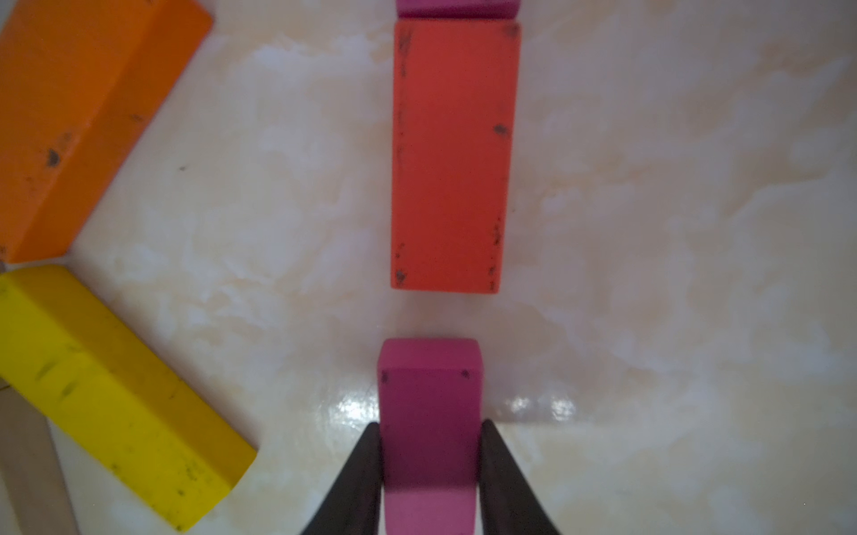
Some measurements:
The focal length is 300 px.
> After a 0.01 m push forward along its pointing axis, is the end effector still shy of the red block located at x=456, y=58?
Yes.
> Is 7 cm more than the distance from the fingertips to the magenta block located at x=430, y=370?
Yes.
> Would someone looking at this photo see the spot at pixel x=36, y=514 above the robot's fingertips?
No.
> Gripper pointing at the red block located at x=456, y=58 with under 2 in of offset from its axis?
No.
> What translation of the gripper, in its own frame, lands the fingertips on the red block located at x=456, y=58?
0.007 m to the right, 0.098 m up, 0.023 m forward.
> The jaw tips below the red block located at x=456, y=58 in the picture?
Yes.
